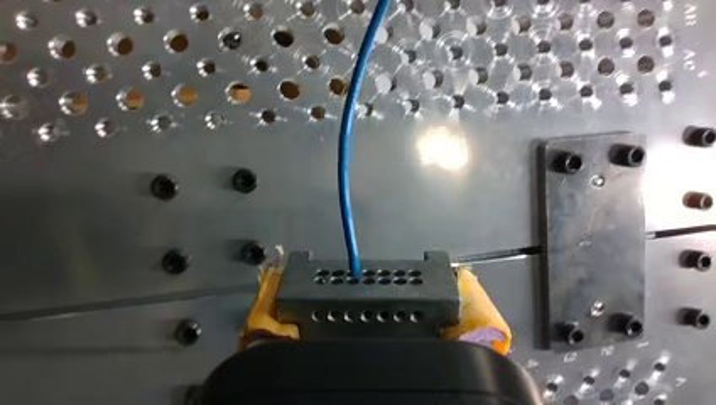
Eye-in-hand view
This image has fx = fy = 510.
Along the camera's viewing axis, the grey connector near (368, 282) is 4.7 inches out.
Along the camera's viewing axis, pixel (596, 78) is 8.9 inches out.
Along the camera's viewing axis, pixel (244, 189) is 8.0 inches out.
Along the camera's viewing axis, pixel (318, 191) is 8.4 inches out.
